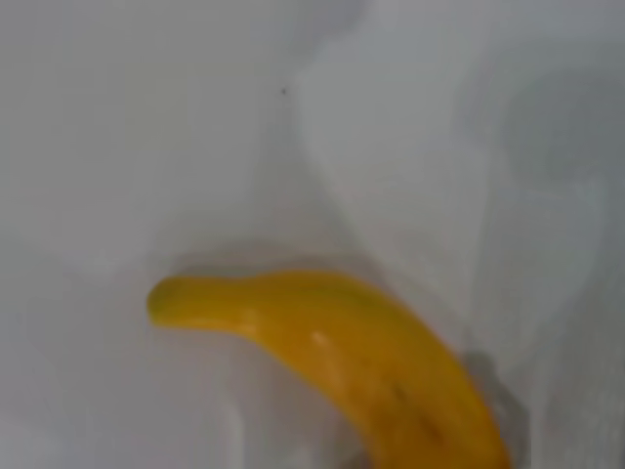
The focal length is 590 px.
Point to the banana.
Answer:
(361, 362)

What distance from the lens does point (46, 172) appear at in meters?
0.17

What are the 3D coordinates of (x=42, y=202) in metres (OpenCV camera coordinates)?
(-0.074, -0.010, 0.168)

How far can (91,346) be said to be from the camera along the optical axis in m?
0.17

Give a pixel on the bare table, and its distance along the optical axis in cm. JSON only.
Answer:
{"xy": [147, 147], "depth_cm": 17.0}

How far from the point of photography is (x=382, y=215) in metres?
0.18

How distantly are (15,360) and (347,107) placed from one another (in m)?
0.12

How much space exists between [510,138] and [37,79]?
0.14 meters

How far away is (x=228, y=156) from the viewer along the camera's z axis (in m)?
0.17

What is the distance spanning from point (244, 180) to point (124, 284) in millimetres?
46

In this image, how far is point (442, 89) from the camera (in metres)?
0.18

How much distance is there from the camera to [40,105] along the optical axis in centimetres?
16.7

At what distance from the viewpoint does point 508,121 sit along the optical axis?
18.2cm

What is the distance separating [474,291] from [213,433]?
0.293ft

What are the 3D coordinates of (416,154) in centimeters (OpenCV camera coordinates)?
(3.3, -2.5, 17.9)

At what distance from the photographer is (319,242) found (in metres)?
0.18
